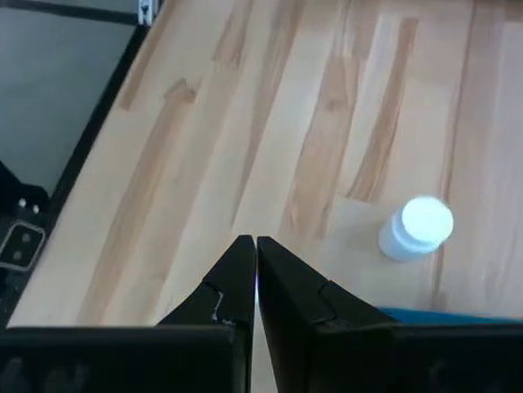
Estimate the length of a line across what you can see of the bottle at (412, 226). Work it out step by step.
Actual size ≈ 4.0 cm
Opposite edges: (397, 211), (435, 249)
Size in the image = √((435 - 397)² + (249 - 211)²) = 54 px
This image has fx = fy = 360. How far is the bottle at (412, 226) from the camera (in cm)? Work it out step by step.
Distance = focal length × actual size / size in the image = 360 × 4.0 / 54 = 26.7 cm
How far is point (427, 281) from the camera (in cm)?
31.0
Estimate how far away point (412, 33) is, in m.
0.40
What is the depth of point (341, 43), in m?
0.41
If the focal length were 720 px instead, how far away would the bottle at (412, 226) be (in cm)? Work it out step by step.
Distance = focal length × actual size / size in the image = 720 × 4.0 / 54 = 53.3 cm
